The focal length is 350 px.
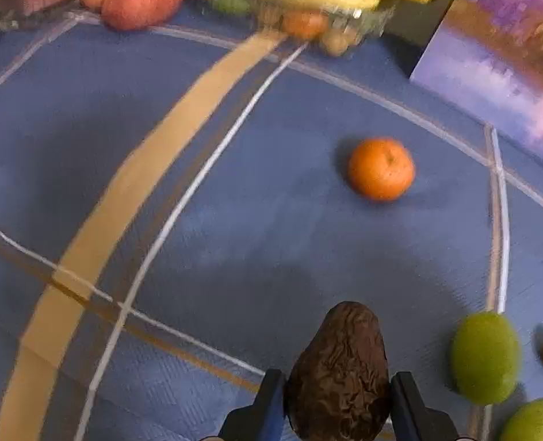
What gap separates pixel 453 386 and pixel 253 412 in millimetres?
127

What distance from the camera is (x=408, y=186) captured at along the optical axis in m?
0.202

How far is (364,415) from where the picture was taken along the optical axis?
9.6cm

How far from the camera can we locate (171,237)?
17.5cm

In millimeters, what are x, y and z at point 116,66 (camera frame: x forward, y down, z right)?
(244, -125, -126)

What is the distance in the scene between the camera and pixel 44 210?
17.1 cm

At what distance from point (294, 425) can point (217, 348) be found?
5.9cm

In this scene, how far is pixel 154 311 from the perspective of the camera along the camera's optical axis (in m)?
0.154

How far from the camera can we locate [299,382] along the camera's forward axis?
0.346ft

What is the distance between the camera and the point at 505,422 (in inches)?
5.74

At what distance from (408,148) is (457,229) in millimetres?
71

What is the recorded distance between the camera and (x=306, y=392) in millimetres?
101

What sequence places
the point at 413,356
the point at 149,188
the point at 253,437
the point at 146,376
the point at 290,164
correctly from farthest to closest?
the point at 290,164, the point at 149,188, the point at 413,356, the point at 146,376, the point at 253,437

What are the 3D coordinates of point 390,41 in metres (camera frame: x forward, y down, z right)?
(0.348, -0.208, 0.122)

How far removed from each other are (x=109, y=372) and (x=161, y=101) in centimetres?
17.2

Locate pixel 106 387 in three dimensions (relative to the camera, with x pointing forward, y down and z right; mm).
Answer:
(132, 69, -77)

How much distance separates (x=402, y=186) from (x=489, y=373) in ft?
0.380

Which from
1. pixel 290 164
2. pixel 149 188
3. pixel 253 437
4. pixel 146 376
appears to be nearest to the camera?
pixel 253 437

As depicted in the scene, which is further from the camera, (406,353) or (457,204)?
(457,204)

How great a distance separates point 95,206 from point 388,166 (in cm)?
16.4

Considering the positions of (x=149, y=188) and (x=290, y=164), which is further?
(x=290, y=164)

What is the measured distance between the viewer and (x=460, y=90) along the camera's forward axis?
290 millimetres

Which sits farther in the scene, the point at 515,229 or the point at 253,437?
the point at 515,229
